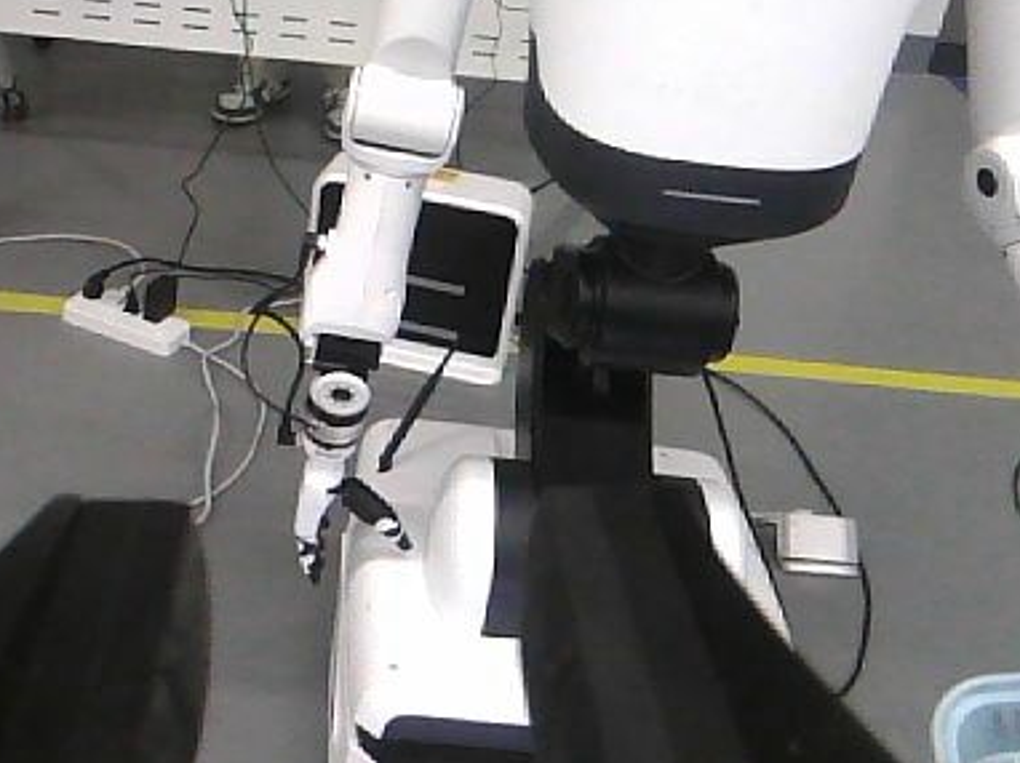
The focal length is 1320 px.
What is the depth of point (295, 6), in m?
2.524
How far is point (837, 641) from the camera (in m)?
1.810
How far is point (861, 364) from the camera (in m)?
2.472
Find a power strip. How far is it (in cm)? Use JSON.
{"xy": [108, 313], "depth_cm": 222.5}
